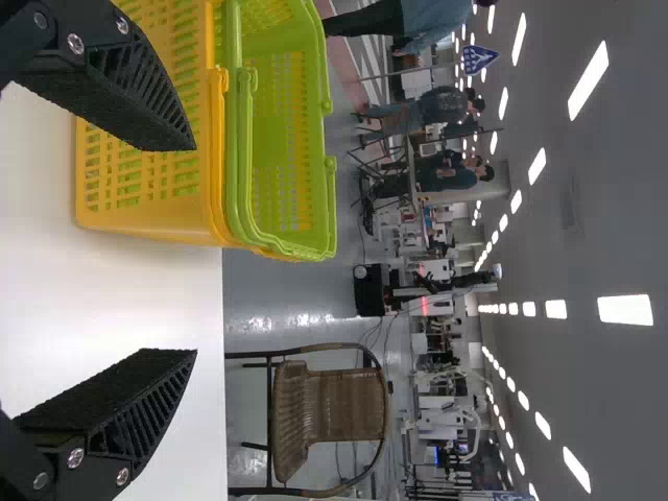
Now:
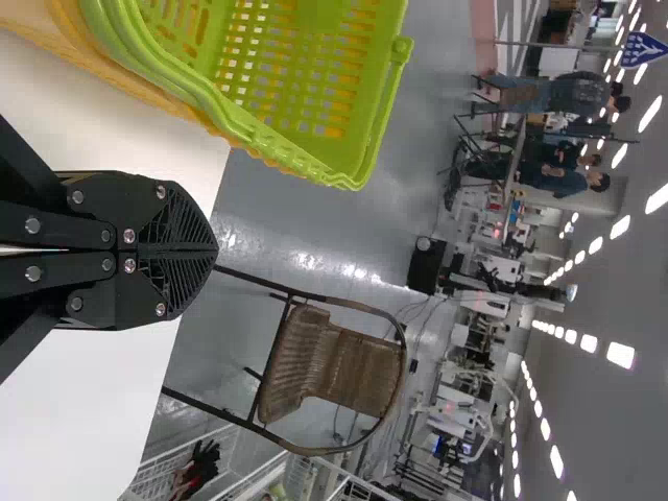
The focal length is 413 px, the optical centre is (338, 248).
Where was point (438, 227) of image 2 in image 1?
[367, 252]
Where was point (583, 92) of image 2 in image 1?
[446, 103]
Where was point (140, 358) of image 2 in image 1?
[206, 433]
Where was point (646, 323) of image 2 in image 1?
[565, 275]
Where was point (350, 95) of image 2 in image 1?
[308, 200]
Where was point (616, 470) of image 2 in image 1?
[590, 410]
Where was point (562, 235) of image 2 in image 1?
[473, 223]
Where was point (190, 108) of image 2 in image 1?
[261, 252]
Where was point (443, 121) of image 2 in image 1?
[339, 159]
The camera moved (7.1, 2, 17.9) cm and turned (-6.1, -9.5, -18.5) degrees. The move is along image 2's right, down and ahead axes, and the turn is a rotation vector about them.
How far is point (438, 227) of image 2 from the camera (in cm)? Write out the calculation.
In image 1: (367, 252)
Lens distortion: small
Corrected for the turn = (367, 252) rotated by (6.1, 9.5, 18.5) degrees = (441, 229)
Shift in x = 441 - 438 = 3 px, too small to triangulate
Depth by eye ≈ 520.3 cm
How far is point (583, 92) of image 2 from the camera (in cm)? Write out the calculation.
In image 1: (446, 103)
Lens distortion: small
Corrected for the turn = (446, 103) rotated by (6.1, 9.5, 18.5) degrees = (582, 99)
Shift in y = 99 - 92 = 7 px, too small to triangulate
Depth by eye ≈ 446.7 cm
